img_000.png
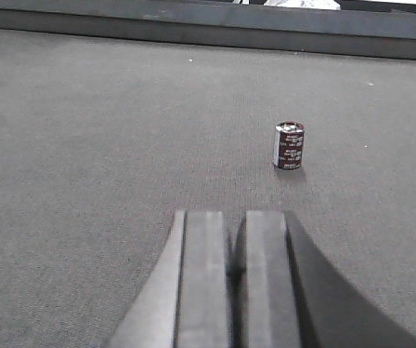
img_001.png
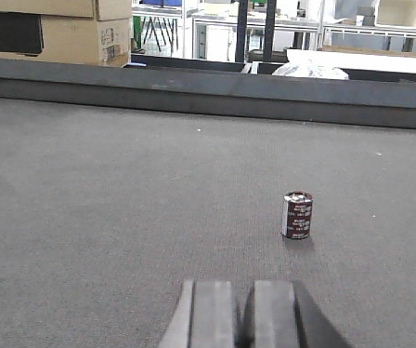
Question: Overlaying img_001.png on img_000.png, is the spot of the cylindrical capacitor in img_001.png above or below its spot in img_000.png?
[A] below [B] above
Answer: [A]

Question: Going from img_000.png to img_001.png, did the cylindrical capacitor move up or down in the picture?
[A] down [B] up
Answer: [A]

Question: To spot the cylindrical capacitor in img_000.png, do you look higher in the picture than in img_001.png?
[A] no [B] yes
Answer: [B]

